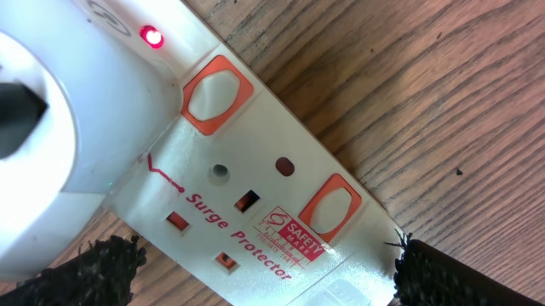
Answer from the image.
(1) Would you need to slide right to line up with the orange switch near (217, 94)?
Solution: No
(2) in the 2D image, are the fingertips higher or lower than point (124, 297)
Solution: Higher
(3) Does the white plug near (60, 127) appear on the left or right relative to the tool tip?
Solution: left
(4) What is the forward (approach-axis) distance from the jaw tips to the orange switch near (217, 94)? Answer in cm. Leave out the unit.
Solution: 1.0
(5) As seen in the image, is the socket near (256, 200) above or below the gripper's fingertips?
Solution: Above
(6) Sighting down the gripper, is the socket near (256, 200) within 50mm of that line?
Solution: Yes
